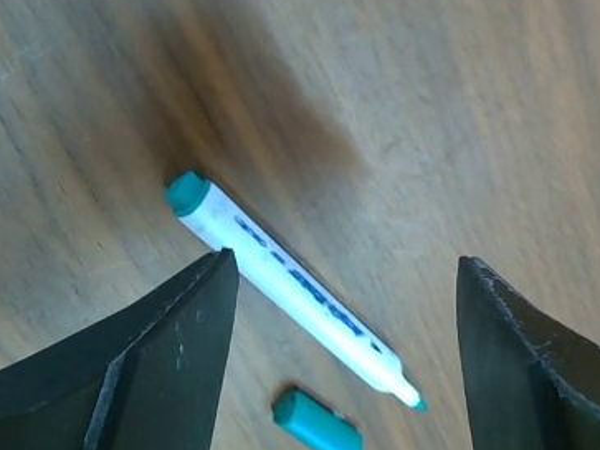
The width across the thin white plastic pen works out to 0.5 inches.
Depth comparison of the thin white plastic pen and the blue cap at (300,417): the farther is the blue cap.
